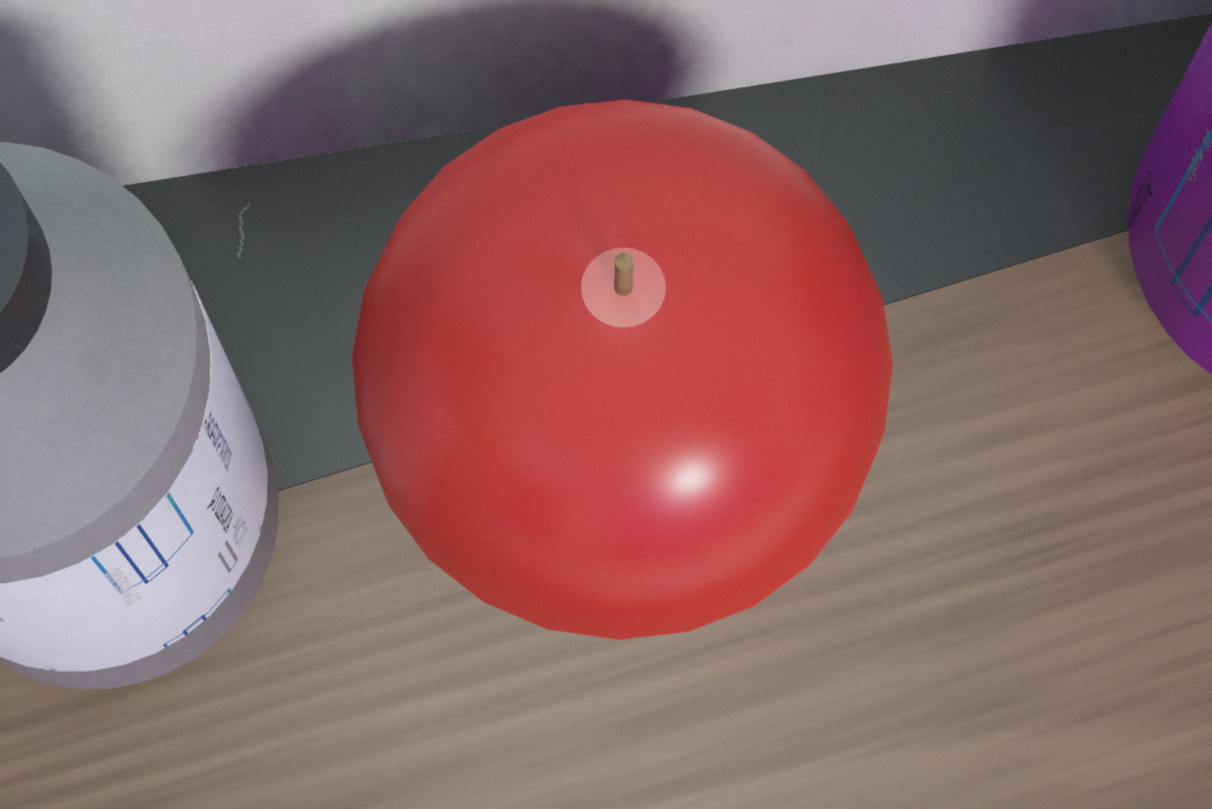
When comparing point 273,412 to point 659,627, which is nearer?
point 659,627

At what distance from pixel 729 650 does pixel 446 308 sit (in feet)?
0.282

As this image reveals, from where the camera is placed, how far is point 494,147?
1.190 ft

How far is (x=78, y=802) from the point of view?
396 mm

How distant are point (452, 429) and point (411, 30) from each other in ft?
0.241

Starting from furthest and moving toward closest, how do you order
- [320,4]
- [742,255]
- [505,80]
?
[505,80], [320,4], [742,255]

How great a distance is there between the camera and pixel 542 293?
1.127 feet

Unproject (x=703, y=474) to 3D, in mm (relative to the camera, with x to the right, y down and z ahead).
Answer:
(13, 9, 343)

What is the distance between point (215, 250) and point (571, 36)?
0.233ft

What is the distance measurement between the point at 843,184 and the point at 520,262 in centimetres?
9.7

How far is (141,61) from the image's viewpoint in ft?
1.256

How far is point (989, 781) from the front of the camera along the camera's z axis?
0.397 metres

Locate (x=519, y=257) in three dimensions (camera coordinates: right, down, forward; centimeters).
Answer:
(-1.2, -2.0, 34.6)

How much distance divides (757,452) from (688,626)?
0.035 m

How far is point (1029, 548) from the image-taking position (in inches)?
16.05

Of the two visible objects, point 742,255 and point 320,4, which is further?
point 320,4

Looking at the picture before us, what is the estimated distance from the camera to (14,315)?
293 millimetres

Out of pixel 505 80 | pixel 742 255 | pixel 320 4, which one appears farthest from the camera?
pixel 505 80

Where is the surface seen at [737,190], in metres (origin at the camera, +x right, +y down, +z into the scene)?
(0.018, -0.030, 0.352)

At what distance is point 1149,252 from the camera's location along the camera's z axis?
404mm

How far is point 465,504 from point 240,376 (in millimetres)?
78

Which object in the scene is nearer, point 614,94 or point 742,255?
point 742,255

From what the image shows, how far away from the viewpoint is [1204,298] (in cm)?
39.1
